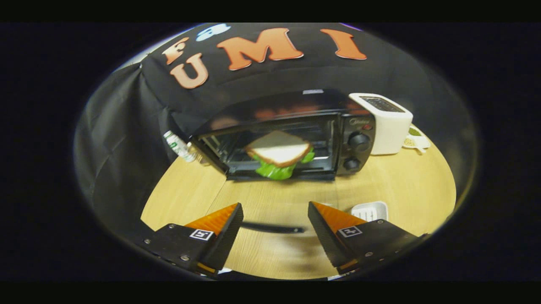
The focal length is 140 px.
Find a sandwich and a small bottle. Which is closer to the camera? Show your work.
Sandwich: at (277, 153), depth ≈ 28.4 cm
Small bottle: at (175, 142), depth ≈ 48.1 cm
Comparison: 28.4 < 48.1
Closer: sandwich
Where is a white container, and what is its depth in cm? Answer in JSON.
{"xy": [387, 133], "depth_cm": 22.5}
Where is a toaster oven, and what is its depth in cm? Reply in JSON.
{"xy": [318, 115], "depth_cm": 18.5}
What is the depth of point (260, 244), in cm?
23.0
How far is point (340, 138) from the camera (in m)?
0.20
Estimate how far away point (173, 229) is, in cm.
6.5
